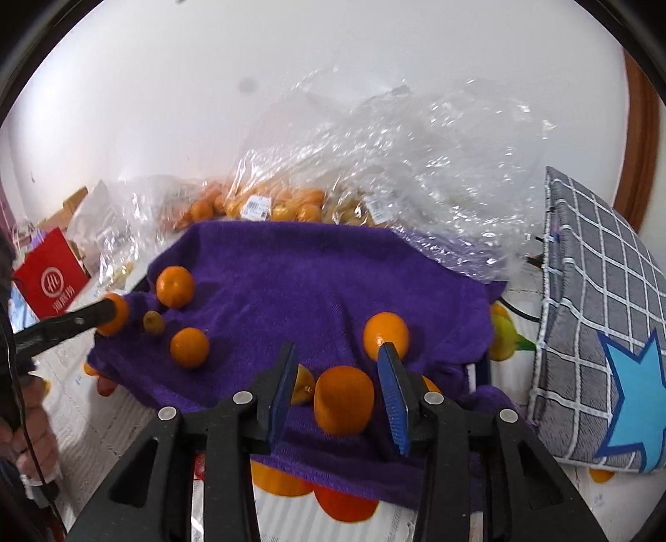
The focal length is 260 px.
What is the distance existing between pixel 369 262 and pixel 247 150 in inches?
10.90

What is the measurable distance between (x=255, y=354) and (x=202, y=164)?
447 mm

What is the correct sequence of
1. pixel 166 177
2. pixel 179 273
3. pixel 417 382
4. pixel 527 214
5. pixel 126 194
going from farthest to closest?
pixel 166 177
pixel 126 194
pixel 179 273
pixel 527 214
pixel 417 382

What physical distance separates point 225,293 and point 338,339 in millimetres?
129

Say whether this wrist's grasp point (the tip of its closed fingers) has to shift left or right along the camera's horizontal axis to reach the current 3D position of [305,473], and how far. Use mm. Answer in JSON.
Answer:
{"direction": "left", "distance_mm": 18}

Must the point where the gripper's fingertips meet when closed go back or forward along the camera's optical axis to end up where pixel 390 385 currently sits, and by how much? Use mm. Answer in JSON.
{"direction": "back", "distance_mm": 37}

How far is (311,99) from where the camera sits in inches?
9.65

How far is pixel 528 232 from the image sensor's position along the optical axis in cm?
18.2

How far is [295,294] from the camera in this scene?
23.2cm

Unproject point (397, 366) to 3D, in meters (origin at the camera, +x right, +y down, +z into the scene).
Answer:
(0.023, 0.033, 0.096)

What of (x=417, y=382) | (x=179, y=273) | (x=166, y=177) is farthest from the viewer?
(x=166, y=177)

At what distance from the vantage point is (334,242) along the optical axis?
0.26 metres

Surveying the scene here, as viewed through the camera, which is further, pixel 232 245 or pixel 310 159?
pixel 310 159

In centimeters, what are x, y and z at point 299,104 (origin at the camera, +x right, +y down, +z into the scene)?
(-5.1, -22.9, 26.9)

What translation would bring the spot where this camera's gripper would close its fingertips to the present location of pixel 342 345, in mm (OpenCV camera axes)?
(2, 9, 54)

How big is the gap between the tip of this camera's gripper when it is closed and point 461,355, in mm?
80

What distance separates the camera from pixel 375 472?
0.09 metres

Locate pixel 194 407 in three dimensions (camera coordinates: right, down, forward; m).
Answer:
(-0.085, 0.073, 0.121)

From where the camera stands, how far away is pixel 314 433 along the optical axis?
0.14m

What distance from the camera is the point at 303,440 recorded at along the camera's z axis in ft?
0.44

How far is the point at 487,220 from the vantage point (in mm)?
208

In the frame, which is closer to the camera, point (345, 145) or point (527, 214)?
point (527, 214)

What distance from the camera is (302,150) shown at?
0.33 meters

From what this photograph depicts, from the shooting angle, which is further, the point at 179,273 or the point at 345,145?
the point at 345,145

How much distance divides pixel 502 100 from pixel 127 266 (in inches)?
20.22

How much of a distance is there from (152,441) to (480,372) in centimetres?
16.7

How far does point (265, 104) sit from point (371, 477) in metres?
0.48
